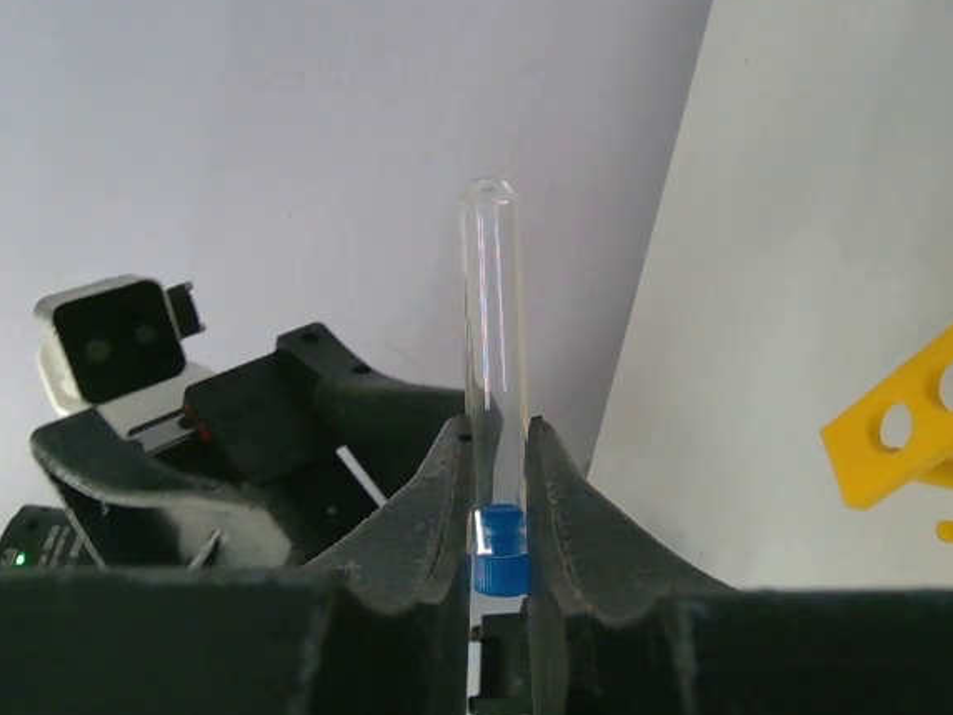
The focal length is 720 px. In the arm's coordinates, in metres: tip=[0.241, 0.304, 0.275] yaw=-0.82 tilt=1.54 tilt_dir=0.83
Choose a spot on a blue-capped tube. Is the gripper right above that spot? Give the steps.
Blue-capped tube: at (488, 319)
Going straight down, the gripper lands: right of the image
Offset right in the image ≈ 0.021 m (measured parallel to the ground, though from here the point appears left of the landing spot)
Offset up in the image ≈ 0.012 m
Image right, in the arm's axes = (cos(yaw), sin(yaw)) = (cos(-0.82), sin(-0.82)) = (0.682, -0.731)
Image up, in the arm's axes = (-sin(yaw), cos(yaw)) = (0.731, 0.682)
Move = offset right * image right + offset up * image up = 0.021 * (0.682, -0.731) + 0.012 * (0.731, 0.682) = (0.023, -0.007) m
Goal = tip + move = (0.241, 0.304) + (0.023, -0.007) = (0.264, 0.297) m
Distance to move = sqrt(0.023^2 + (-0.007)^2) = 0.024 m
Lined up (within 0.02 m)? 0.024 >= 0.02, so no
